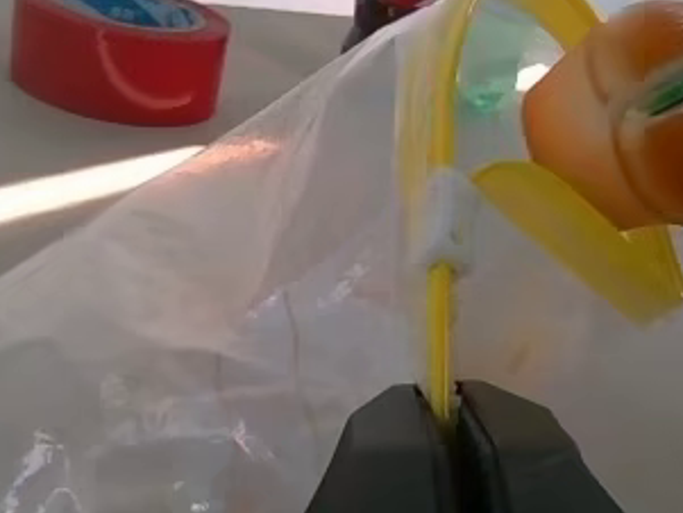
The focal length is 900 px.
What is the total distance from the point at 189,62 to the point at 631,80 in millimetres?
351

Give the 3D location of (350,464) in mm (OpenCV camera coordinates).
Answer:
(1, 18, 74)

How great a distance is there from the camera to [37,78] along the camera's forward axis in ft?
1.559

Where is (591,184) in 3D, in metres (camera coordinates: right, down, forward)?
(0.042, -0.012, 0.152)

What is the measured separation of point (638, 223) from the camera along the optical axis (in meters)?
0.151

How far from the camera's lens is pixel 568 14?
15.8 cm

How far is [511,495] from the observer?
0.231ft

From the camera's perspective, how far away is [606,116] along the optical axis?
154mm

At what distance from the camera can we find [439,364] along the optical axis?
0.304 ft

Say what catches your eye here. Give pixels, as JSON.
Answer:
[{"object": "clear plastic bag", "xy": [85, 475]}]

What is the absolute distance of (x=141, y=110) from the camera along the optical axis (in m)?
0.475

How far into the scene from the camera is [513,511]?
69 millimetres
